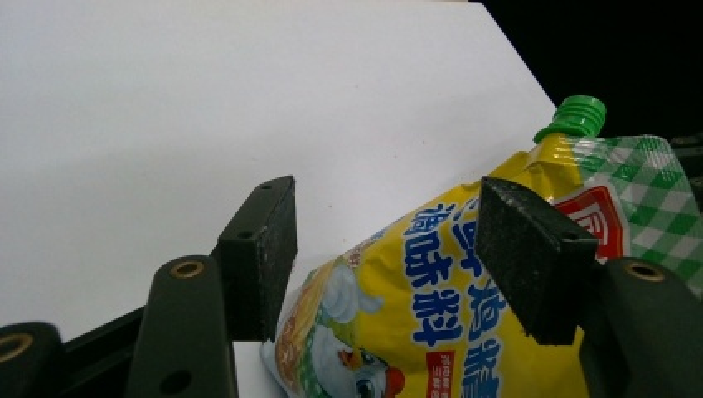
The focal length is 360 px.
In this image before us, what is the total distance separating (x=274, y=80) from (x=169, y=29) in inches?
3.40

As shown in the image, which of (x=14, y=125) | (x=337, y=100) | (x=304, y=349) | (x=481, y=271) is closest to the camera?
(x=481, y=271)

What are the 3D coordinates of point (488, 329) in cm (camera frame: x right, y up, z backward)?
(4.5, -4.3, -11.9)

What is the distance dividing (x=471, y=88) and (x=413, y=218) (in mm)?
354

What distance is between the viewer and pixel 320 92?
329mm

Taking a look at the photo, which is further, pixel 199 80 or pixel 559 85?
pixel 559 85

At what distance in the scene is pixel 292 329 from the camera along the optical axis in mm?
192

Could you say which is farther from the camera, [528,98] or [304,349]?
[528,98]

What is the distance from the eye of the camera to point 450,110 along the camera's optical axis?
1.386ft

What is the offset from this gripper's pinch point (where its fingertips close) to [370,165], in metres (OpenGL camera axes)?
(0.007, 0.032, -0.211)

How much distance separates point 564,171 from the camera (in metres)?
0.123

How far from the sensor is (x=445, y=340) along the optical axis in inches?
5.41

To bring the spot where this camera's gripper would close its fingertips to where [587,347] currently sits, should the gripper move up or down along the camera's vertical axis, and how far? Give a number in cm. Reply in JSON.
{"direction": "down", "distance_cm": 2.5}

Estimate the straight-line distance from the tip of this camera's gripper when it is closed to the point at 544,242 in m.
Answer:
0.050

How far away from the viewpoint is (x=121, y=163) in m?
0.219

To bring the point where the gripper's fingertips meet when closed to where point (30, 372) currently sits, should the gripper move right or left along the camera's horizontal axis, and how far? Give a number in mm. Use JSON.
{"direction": "left", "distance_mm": 54}

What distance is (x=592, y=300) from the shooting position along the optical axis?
0.066 meters

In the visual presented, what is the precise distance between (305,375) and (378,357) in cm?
4.4

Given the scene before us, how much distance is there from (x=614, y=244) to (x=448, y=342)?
0.216 ft

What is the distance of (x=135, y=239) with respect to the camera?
0.205 metres

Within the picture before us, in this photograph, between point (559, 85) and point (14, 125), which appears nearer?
point (14, 125)

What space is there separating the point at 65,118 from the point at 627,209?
0.279m

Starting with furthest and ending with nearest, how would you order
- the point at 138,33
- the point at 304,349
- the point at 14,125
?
the point at 138,33 → the point at 14,125 → the point at 304,349

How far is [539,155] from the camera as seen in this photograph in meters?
0.134

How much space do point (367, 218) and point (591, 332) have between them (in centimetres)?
23.3

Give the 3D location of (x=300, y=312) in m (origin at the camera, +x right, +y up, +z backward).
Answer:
(-0.027, -0.061, -0.193)

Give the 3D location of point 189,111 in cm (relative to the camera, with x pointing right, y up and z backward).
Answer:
(-11.5, 6.2, -25.6)
